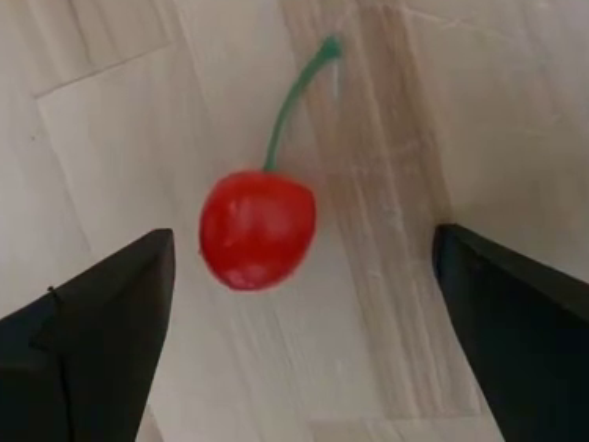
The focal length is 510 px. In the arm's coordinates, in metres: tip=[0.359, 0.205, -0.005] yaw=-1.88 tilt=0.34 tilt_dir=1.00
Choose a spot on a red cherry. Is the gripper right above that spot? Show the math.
Red cherry: at (255, 228)
Going straight down, the gripper lands at: (305, 247)
Offset right in the picture ~ -0.007 m
Offset up in the picture ~ 0.008 m
Picture right, in the arm's axes = (cos(yaw), sin(yaw)) = (cos(-1.88), sin(-1.88)) = (-0.304, -0.953)
Picture up, in the arm's axes = (-sin(yaw), cos(yaw)) = (0.953, -0.304)
Move = offset right * picture right + offset up * picture up = -0.007 * (-0.304, -0.953) + 0.008 * (0.953, -0.304) = (0.010, 0.004) m
Target = tip + move = (0.359, 0.205) + (0.010, 0.004) = (0.369, 0.209) m
Distance to move = sqrt(0.010**2 + 0.004**2) = 0.011 m
Lined up (within 0.02 m)? 0.011 < 0.02, so yes
